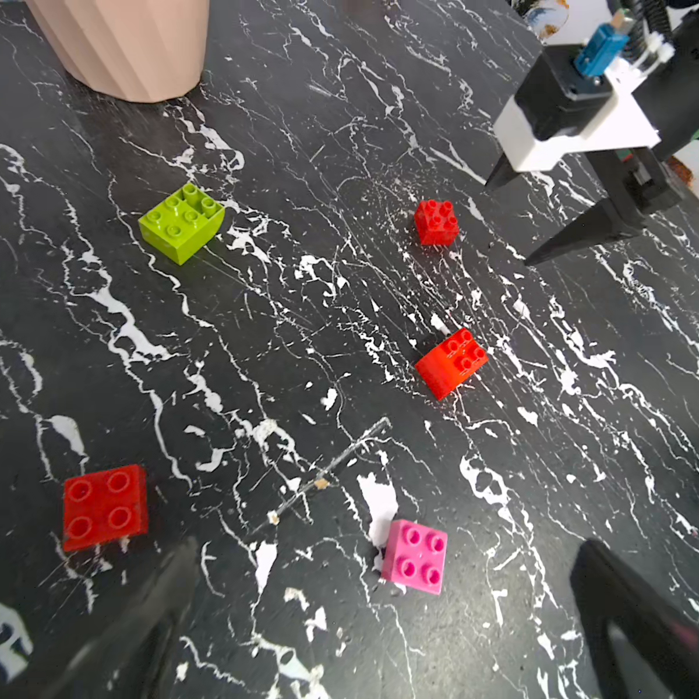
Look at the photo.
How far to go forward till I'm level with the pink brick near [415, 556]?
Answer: 0.090 meters
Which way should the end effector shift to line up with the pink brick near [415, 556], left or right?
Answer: right
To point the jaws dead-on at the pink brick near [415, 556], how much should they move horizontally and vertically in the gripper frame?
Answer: right by 0.017 meters, down by 0.122 meters
